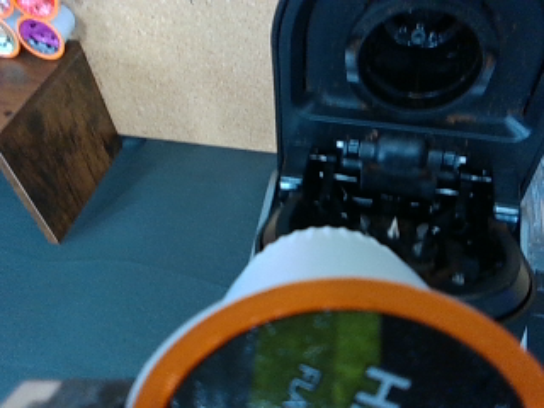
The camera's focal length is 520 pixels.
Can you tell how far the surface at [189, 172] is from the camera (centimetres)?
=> Approximately 63.5 centimetres.
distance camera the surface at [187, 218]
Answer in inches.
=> Approximately 23.0 inches.
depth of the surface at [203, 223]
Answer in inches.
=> Approximately 22.8 inches.
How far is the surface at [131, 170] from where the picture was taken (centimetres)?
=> Approximately 65.1 centimetres.
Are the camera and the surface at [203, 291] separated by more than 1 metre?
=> Nope.
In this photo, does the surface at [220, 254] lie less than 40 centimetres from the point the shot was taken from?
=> Nope.
